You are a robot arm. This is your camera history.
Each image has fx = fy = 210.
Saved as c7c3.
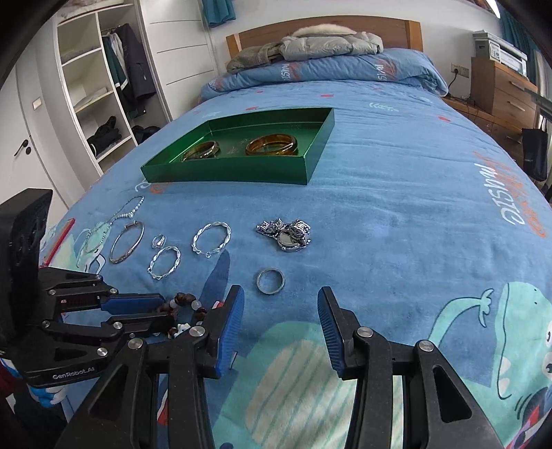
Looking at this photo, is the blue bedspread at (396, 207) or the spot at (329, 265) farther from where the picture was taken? blue bedspread at (396, 207)
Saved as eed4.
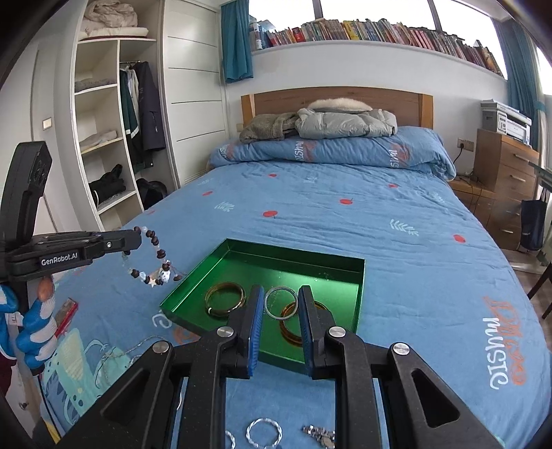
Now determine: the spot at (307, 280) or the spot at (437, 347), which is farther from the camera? spot at (307, 280)
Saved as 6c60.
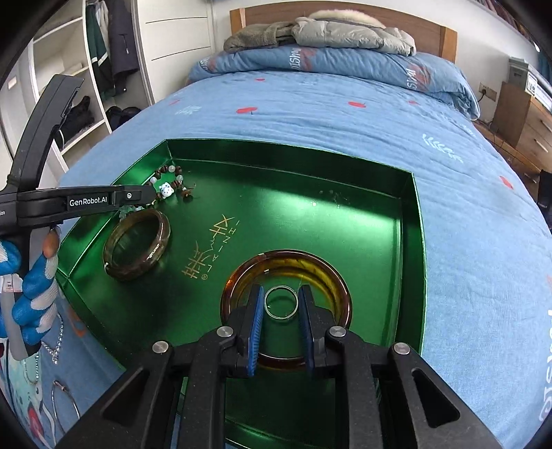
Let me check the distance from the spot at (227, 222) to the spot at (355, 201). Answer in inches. 4.5
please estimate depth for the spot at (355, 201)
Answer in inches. 7.3
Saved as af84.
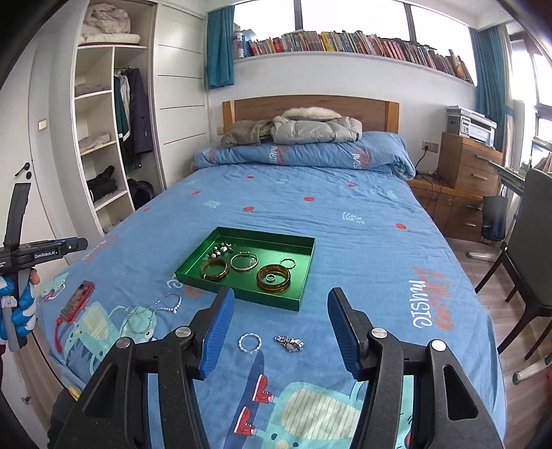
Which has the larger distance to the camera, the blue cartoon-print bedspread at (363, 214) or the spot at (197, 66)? spot at (197, 66)
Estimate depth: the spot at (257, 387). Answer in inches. 10.6
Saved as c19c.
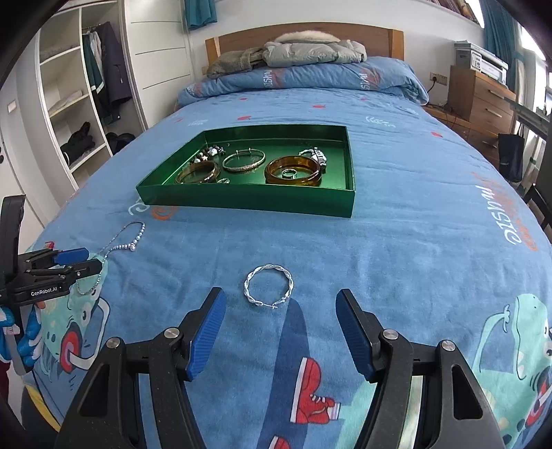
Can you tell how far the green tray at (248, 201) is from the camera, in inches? 9.1
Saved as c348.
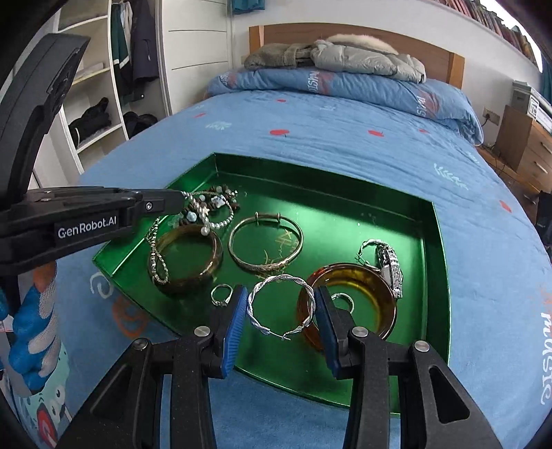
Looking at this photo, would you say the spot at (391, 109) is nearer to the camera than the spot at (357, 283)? no
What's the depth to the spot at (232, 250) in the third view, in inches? 6.2
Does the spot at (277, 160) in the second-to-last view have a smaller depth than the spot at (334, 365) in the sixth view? no
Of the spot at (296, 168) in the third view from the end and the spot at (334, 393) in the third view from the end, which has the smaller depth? spot at (334, 393) in the third view from the end
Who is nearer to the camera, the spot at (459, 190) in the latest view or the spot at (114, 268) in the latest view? spot at (114, 268) in the latest view
